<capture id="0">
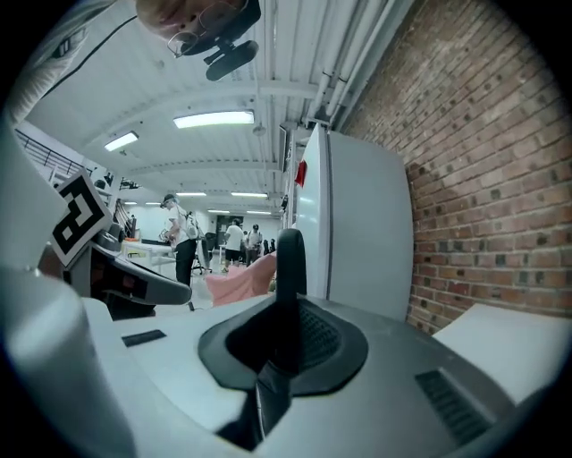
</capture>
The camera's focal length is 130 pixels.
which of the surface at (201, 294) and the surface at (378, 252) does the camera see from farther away surface at (201, 294)
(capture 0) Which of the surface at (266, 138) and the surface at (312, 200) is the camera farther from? surface at (266, 138)
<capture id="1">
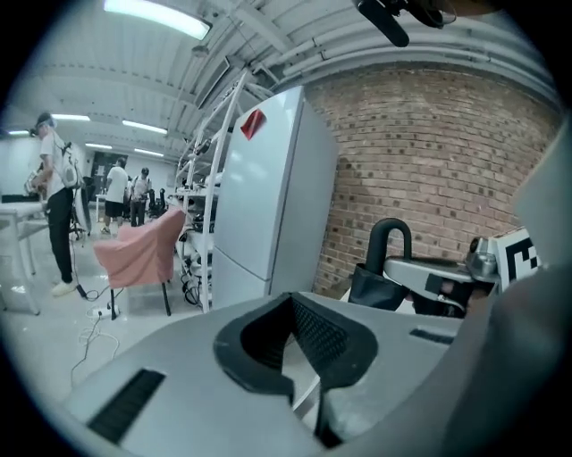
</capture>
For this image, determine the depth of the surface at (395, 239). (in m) 0.70
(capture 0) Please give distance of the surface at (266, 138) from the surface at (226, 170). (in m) 1.39
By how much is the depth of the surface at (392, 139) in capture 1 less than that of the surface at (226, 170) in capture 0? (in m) 2.37
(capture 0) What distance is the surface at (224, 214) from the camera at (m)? 3.89
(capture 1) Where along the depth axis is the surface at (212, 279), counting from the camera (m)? 0.84
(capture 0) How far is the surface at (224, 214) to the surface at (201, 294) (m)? 2.50
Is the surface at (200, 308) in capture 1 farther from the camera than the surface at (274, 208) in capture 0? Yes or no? No
